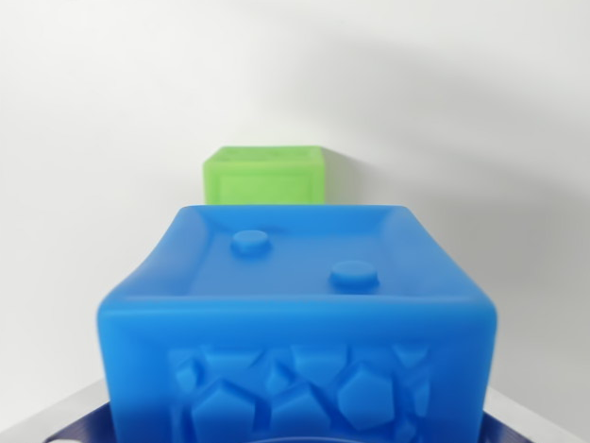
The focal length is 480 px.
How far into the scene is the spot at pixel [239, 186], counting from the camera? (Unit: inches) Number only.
8.4

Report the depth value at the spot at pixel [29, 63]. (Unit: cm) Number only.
24.8

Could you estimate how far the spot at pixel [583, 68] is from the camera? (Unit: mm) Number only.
241

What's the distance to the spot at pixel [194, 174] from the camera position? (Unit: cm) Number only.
26.2

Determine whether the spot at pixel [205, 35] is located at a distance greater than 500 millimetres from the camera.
no

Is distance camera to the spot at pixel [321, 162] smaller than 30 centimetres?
yes

